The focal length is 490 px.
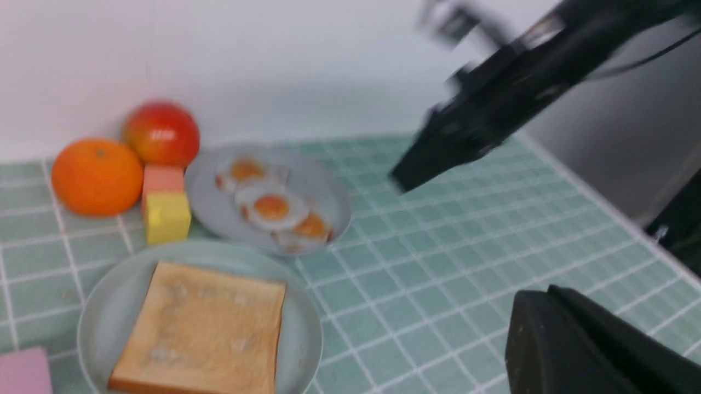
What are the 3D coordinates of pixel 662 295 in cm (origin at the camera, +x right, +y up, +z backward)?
(41.5, -12.4, -66.6)

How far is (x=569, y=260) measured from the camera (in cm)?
66.0

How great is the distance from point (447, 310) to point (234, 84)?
343 mm

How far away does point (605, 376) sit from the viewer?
3.34 inches

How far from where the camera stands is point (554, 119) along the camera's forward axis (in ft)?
3.27

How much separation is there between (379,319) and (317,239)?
0.10 metres

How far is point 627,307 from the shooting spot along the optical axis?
61.6cm

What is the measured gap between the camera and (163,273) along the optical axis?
0.41 metres

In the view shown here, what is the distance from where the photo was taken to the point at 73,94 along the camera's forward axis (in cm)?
47.7

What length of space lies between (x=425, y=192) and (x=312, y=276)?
24.2 centimetres

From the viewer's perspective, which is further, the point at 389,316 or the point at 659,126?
the point at 659,126

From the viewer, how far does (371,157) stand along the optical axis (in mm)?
705

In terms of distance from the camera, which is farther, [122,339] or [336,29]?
[336,29]

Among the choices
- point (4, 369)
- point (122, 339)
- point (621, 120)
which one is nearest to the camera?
point (4, 369)

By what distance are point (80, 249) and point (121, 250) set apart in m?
0.03

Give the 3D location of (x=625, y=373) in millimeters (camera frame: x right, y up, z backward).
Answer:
(47, -30, -86)

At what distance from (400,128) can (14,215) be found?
512mm

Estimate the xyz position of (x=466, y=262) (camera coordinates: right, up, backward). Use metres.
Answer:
(0.135, -0.071, -0.589)

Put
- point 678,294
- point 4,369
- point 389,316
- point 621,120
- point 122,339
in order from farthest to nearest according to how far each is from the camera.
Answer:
point 621,120 > point 678,294 > point 389,316 > point 122,339 > point 4,369

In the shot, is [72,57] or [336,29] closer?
[72,57]

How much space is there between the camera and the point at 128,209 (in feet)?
1.58

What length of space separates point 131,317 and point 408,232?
1.062ft

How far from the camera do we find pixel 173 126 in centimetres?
49.5
